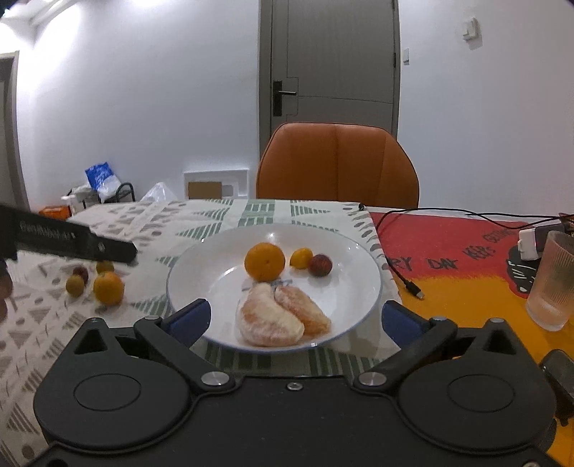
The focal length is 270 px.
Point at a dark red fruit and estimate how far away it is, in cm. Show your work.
Pixel: (320, 265)
Edges: (313, 276), (327, 255)
Span in the image = sqrt((327 - 313)^2 + (276 - 255)^2) = 25 px
Physical span ≈ 2.8 cm
Depth = focal length * physical span / span in the image = 270 * 2.8 / 25 = 30.2 cm
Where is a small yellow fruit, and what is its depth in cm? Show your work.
Pixel: (300, 258)
Edges: (296, 269), (306, 247)
Span in the image = sqrt((306 - 296)^2 + (269 - 247)^2) = 24 px
Physical span ≈ 2.8 cm
Depth = focal length * physical span / span in the image = 270 * 2.8 / 24 = 31.5 cm
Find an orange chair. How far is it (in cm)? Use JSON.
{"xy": [337, 165], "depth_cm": 79.0}
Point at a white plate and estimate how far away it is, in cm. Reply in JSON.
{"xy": [362, 266], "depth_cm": 27.0}
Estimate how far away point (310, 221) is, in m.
0.445
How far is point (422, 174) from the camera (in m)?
1.281
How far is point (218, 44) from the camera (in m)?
1.347
